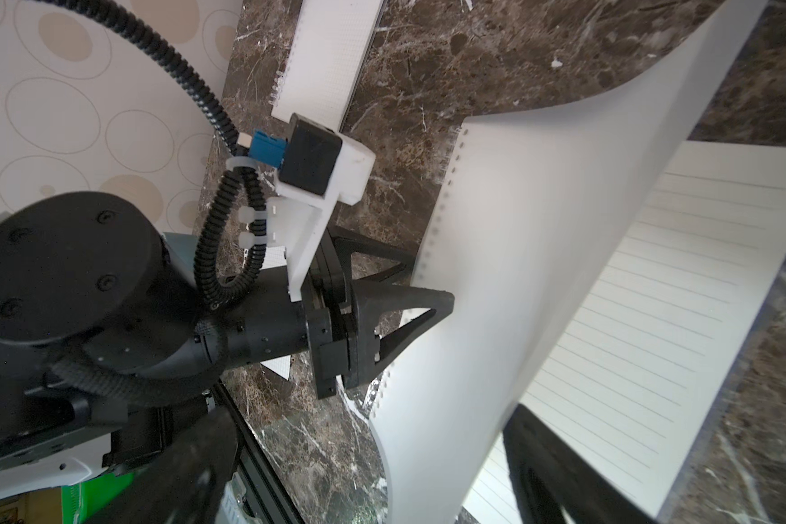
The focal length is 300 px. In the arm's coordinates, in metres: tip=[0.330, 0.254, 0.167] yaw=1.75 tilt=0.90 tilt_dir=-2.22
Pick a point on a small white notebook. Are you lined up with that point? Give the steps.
Small white notebook: pixel (622, 391)
Where the gripper would land if lowered vertically: (512, 356)
Offset right in the image: about 0.058 m
Offset up in the image: about -0.012 m
Image right, in the arm's axes = (cos(yaw), sin(yaw)) = (cos(1.75), sin(1.75)) = (-0.178, 0.984)
Image up, in the arm's axes = (-sin(yaw), cos(yaw)) = (-0.984, -0.178)
Move = offset right * image right + offset up * image up = 0.058 * (-0.178, 0.984) + (-0.012) * (-0.984, -0.178) = (0.001, 0.059) m
Target = tip + move = (0.330, 0.254) + (0.001, 0.059) = (0.331, 0.313) m
Distance to move = sqrt(0.001^2 + 0.059^2) = 0.059 m
Lined up (within 0.02 m)? 0.059 >= 0.02, so no
